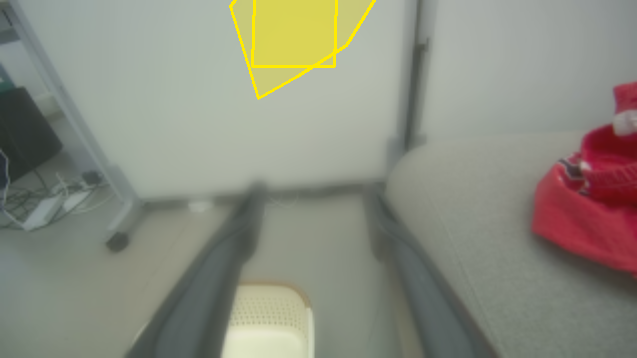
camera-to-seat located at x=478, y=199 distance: 0.32 m.
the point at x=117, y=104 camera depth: 0.70 m.
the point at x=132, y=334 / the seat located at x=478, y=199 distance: 0.78 m.
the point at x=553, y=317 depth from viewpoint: 0.19 m.
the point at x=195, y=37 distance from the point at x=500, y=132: 0.92 m.
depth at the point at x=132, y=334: 0.56 m.
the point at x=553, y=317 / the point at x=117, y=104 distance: 0.99 m.
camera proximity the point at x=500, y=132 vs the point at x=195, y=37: The point at x=195, y=37.
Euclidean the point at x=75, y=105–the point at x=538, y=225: 1.09 m.
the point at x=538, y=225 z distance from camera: 0.24 m.
